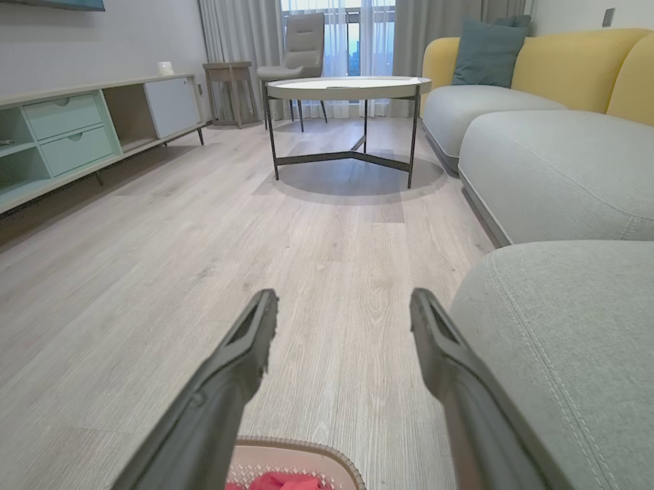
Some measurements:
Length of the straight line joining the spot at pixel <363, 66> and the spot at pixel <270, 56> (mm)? Close to 1047 mm.
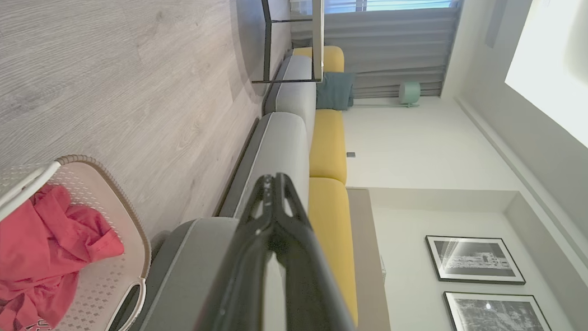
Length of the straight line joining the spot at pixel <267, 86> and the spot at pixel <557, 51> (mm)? Close to 2445 mm.
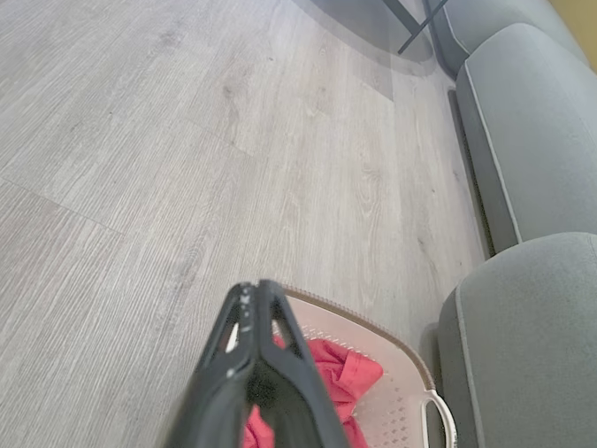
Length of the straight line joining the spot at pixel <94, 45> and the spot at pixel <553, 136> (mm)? Close to 1117 mm.
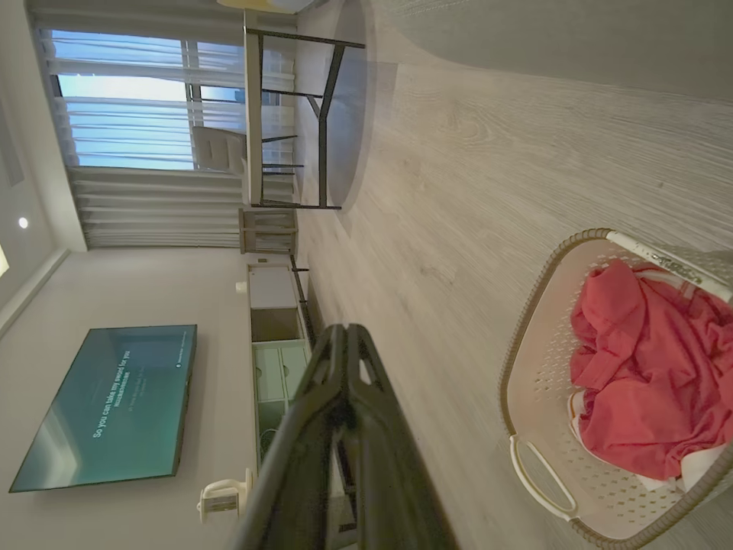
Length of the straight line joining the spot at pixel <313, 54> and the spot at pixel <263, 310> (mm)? Close to 1809 mm.
